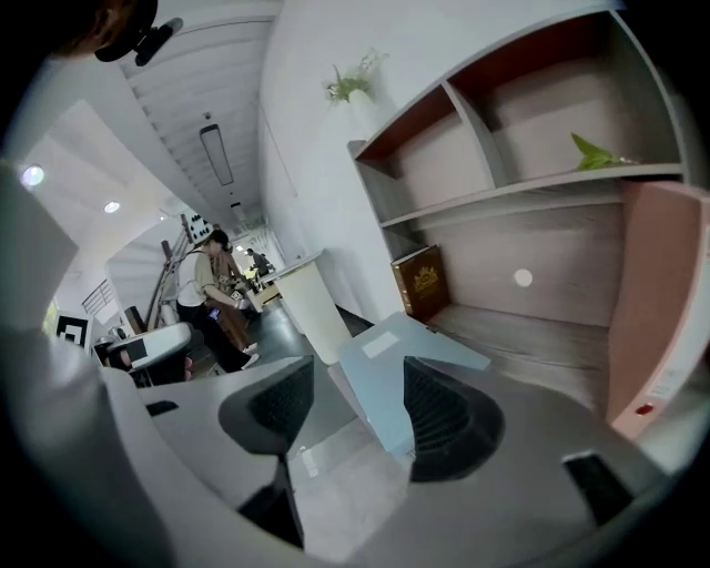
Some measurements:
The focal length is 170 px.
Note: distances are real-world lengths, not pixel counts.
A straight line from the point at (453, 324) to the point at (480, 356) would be 8 inches long.
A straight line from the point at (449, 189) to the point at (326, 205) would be 32 inches long.
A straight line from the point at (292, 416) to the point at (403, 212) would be 22 inches long.
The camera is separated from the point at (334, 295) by 73 inches.
